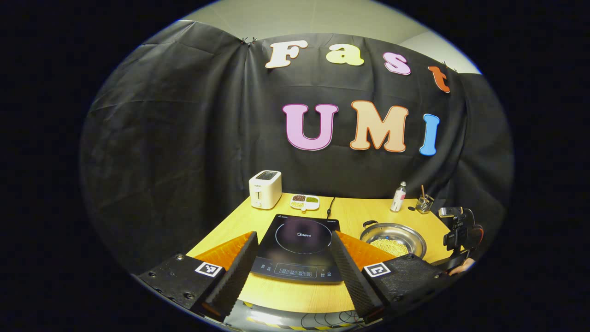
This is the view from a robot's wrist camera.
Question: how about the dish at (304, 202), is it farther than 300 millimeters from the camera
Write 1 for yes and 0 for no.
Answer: 1

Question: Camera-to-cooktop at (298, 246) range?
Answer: 397 millimeters

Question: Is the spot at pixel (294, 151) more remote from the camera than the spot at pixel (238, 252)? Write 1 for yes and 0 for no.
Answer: 1

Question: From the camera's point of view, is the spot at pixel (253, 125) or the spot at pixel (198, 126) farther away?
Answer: the spot at pixel (253, 125)

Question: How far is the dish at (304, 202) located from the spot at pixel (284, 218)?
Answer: 218 millimeters

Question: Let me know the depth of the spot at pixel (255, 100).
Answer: 778 millimeters

